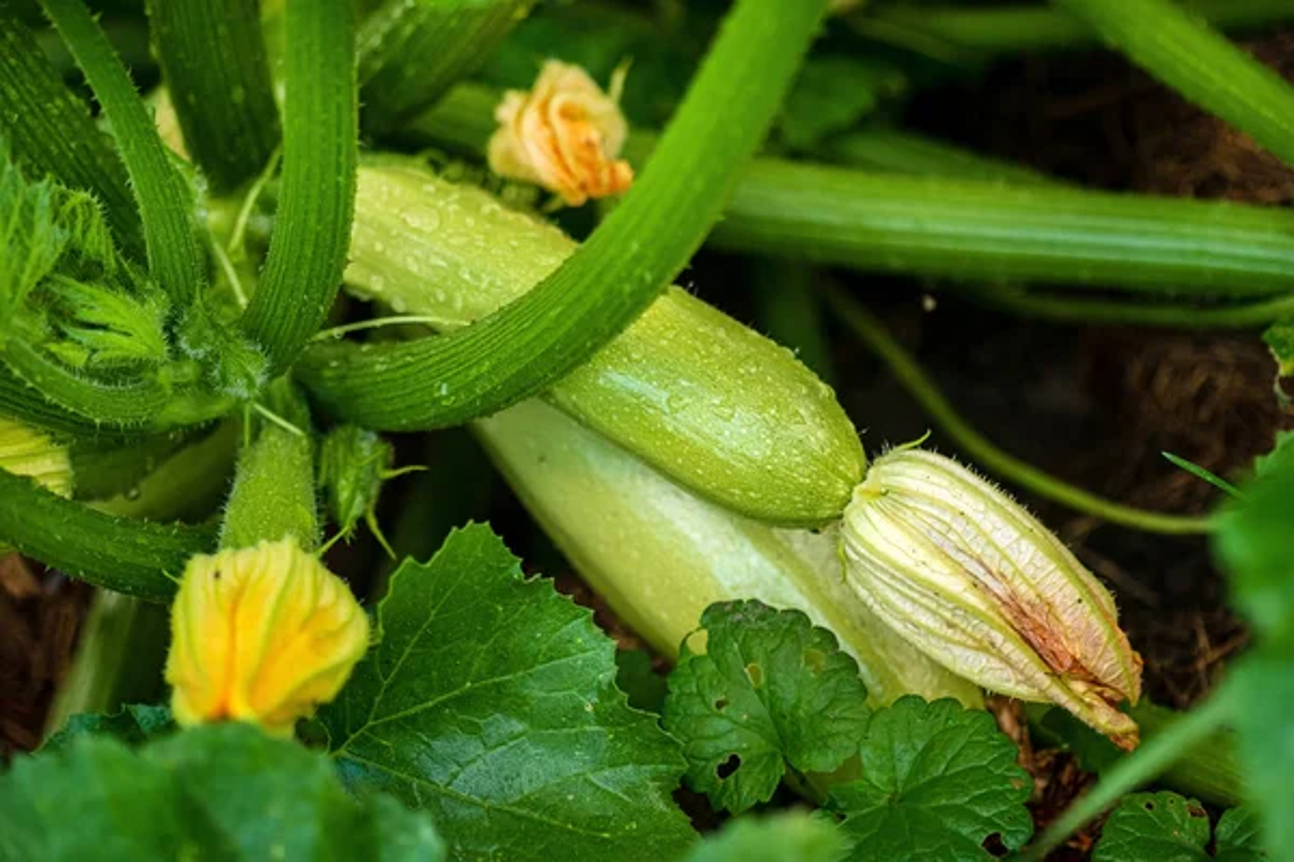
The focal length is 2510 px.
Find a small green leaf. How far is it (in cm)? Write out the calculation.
Position in the image: (762, 703)
Edges: (689, 783), (827, 632)
Size in the image = sqrt((827 - 689)^2 + (783 - 632)^2) = 205 px
Real size: about 5.5 cm
Depth = focal length * real size / size in the image = 2510 * 5.5 / 205 = 67.3 cm
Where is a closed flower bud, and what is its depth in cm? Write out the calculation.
Position in the image: (988, 589)
Edges: (859, 485), (1135, 725)
Size in the image = sqrt((1135 - 859)^2 + (725 - 485)^2) = 366 px
Real size: about 9.7 cm
Depth = focal length * real size / size in the image = 2510 * 9.7 / 366 = 66.5 cm
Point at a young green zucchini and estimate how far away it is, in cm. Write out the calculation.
Position in the image: (635, 378)
Edges: (359, 197), (850, 490)
Size in the image = sqrt((850 - 359)^2 + (490 - 197)^2) = 572 px
Real size: about 16.0 cm
Depth = focal length * real size / size in the image = 2510 * 16.0 / 572 = 70.2 cm
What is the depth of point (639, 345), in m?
0.70
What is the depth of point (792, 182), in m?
0.81
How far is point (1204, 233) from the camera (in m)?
0.77
